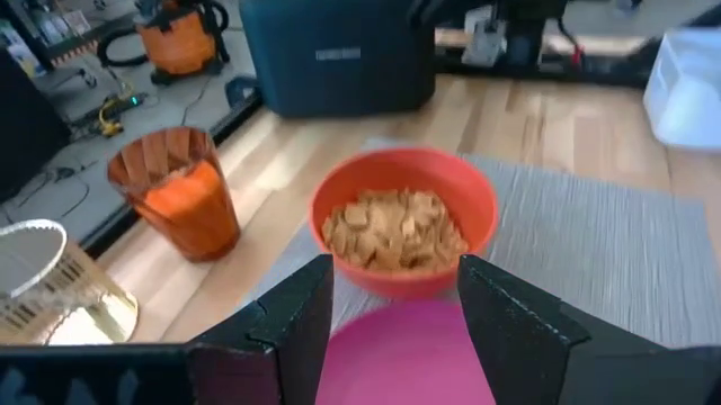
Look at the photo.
Say how far the tool tip is from the red bowl near column 391, row 169. Report lengths in cm. No need to be exact. Leave out the unit. 26
Report the distance the pink plate near column 401, row 360 lies ahead of the fingertips along the gripper's heading. Report lengths in cm. No need to be exact. Leave out the unit. 12
Which way is the pink plate near column 401, row 360 from the fingertips, left or right, and how far (cm)? No need to be exact. 2 to the right
Relative to the claw's center line in the wrist camera, how far up or down is the pink plate near column 401, row 360 (cm)? No need to be exact. 15 down
